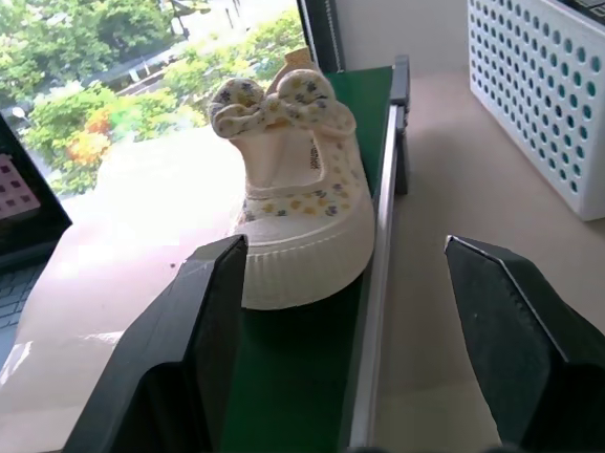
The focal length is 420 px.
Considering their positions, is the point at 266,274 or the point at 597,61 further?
the point at 597,61

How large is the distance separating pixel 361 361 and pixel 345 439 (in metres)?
0.031

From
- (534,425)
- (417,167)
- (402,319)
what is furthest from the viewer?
(417,167)

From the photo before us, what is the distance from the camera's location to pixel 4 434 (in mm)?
235

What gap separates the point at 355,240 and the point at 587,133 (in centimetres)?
17.7

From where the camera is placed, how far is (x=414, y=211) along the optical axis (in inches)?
12.76

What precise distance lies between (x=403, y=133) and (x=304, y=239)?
6.77 inches

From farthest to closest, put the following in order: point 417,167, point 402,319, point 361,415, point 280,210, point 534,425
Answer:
point 417,167 → point 402,319 → point 280,210 → point 361,415 → point 534,425

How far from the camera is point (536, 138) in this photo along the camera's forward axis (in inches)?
12.28

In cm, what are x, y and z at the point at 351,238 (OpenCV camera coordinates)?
(2.1, 0.5, 17.5)

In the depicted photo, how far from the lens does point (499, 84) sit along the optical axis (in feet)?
1.188

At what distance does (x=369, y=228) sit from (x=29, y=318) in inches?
10.21

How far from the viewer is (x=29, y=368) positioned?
263mm

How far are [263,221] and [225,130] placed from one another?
4.2 cm

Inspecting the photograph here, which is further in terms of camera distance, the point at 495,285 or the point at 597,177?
the point at 597,177

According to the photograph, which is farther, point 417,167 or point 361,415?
point 417,167

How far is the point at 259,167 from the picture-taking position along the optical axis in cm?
19.0

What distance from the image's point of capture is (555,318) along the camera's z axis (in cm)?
6.4

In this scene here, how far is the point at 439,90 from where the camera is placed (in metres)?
0.473

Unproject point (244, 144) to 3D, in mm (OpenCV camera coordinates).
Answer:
(-26, -37, 186)

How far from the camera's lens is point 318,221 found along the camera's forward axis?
0.173m

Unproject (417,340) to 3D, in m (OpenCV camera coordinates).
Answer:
(0.067, 0.066, 0.237)

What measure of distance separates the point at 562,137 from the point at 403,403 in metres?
0.207
